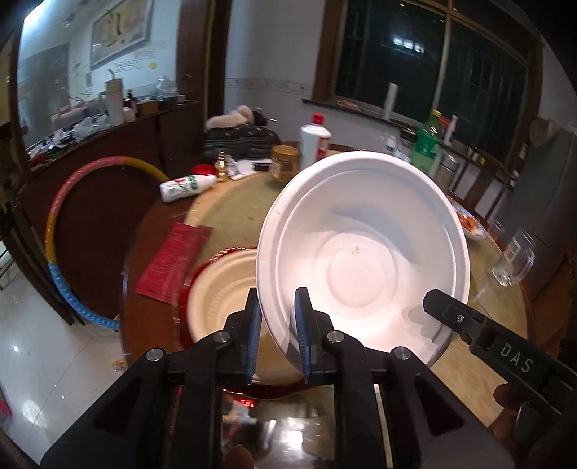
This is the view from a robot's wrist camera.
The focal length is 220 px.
<question>Set the gripper width for the jar at pixel column 285, row 157: how wide is it?</question>
<answer>69mm</answer>
<question>Which is farther from the spot the photo was taken from, the jar at pixel column 285, row 157 or the white bowl at pixel column 361, row 230?</question>
<answer>The jar</answer>
<question>Give me the direct distance from the jar at pixel column 285, row 157 to the white bowl at pixel column 361, row 230.</question>
<answer>413mm</answer>
